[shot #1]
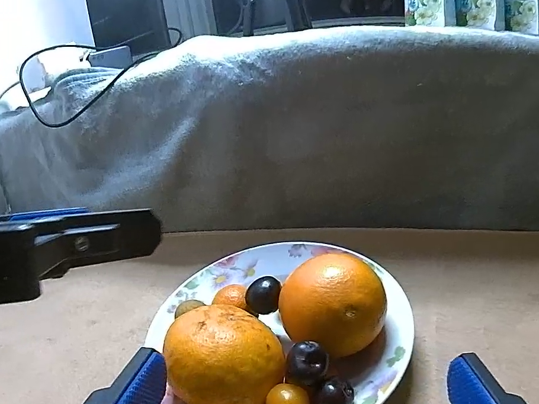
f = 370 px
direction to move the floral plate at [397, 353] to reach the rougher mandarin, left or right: left
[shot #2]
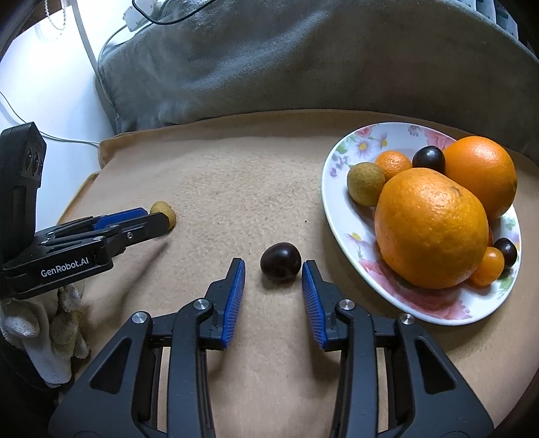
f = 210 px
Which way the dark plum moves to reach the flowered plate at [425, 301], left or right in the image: right.
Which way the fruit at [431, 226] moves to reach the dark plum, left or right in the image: left.
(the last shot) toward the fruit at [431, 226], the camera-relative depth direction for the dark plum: closer
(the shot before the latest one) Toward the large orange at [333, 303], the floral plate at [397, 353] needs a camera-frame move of 1.5 inches left, 1.3 inches up and 0.4 inches back.
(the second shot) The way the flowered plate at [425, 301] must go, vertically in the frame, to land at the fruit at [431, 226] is up.
